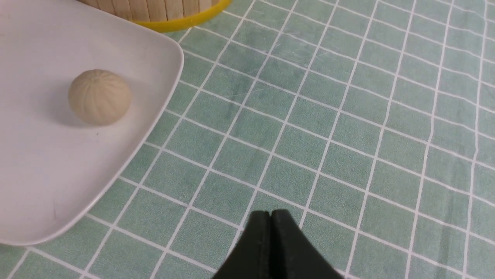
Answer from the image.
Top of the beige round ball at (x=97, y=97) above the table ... 0.051 m
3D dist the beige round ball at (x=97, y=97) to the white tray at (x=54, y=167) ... 0.073 m
